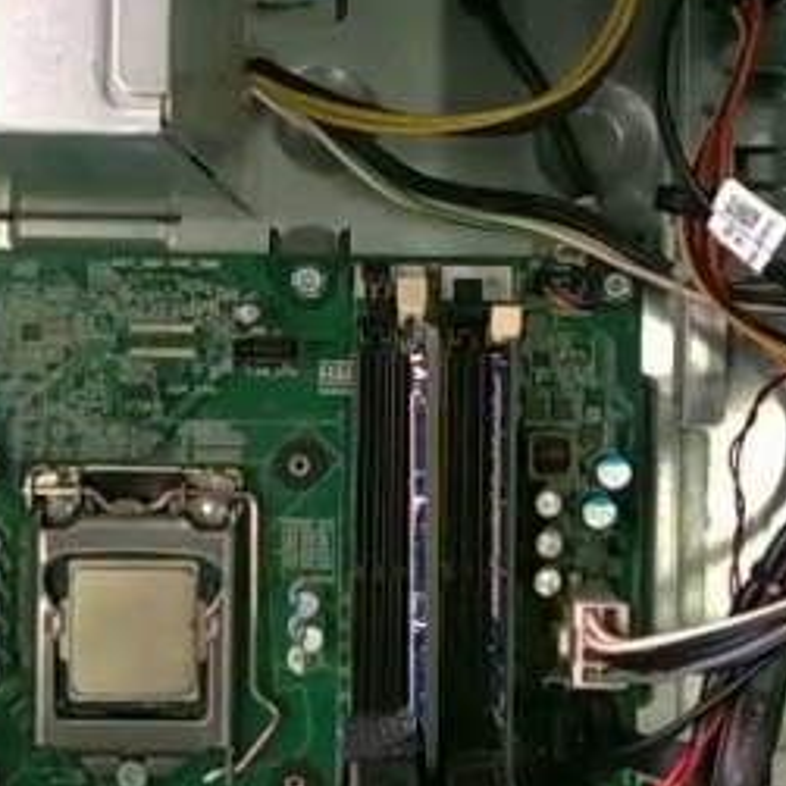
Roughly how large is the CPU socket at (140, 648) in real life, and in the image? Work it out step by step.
Physical span ≈ 6.6 cm
Edges: (140, 468), (140, 756)
Apparent span = 756 - 468 = 288 px
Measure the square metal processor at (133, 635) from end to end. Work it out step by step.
Physical span ≈ 3.3 cm
Edges: (133, 562), (133, 706)
Apparent span = 706 - 562 = 144 px
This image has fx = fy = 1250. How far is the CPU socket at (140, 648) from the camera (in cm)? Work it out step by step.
Depth = focal length * physical span / apparent span = 1250 * 6.6 / 288 = 28.6 cm
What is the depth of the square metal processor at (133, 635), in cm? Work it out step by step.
Depth = focal length * physical span / apparent span = 1250 * 3.3 / 144 = 28.6 cm
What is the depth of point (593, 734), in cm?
27.2
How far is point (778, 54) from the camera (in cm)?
28.4
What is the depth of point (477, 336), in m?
0.284
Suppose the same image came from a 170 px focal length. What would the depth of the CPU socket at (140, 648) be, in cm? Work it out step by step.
Depth = focal length * physical span / apparent span = 170 * 6.6 / 288 = 3.9 cm
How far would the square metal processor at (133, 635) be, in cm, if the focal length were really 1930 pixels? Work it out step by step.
Depth = focal length * physical span / apparent span = 1930 * 3.3 / 144 = 44.2 cm
